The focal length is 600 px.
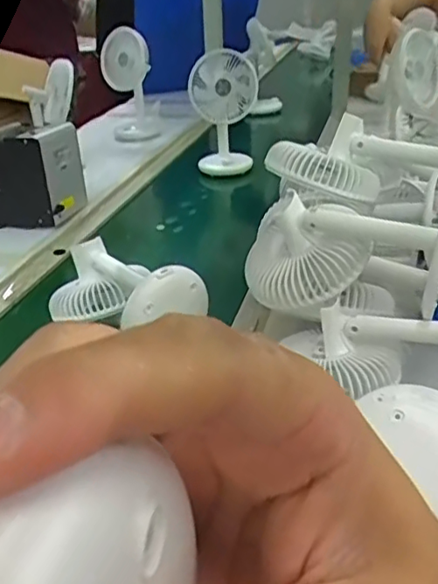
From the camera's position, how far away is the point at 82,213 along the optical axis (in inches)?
41.77

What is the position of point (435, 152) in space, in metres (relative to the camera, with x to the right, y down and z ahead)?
(0.229, -0.147, 0.645)

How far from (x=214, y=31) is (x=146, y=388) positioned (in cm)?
194.3

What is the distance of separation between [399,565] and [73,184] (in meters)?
1.018

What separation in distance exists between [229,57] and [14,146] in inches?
21.12

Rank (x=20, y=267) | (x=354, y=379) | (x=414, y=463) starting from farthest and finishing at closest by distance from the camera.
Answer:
1. (x=20, y=267)
2. (x=354, y=379)
3. (x=414, y=463)

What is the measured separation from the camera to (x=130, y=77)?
1.570 meters

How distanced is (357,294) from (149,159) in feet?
3.480

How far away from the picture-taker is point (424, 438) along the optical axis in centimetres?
44.5

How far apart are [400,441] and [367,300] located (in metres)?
0.192

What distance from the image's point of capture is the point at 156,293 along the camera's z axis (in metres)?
0.617

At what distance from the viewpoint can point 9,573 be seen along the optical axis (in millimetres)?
60

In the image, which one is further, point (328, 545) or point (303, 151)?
point (303, 151)

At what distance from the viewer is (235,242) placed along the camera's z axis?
139.8 centimetres

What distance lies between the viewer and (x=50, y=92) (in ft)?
4.198

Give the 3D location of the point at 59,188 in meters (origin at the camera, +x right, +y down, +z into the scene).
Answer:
(-0.268, -0.174, 1.013)

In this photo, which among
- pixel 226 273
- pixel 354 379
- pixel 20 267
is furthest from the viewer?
pixel 226 273

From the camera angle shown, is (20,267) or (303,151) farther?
(20,267)

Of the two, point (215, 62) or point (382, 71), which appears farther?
point (382, 71)

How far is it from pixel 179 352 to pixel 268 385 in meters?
0.022

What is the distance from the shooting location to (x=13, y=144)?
97.5cm

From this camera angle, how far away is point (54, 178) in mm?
992

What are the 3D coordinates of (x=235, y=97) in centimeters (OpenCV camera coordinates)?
(3.5, -41.6, 130.7)
